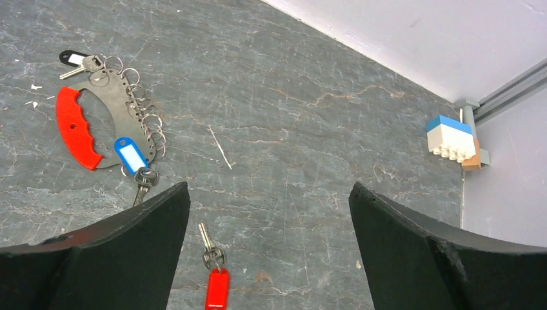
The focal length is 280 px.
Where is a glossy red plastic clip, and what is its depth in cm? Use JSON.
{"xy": [219, 277], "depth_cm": 29.6}
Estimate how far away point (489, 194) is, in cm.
45.1
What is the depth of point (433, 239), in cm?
7.4
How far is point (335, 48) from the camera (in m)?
0.51
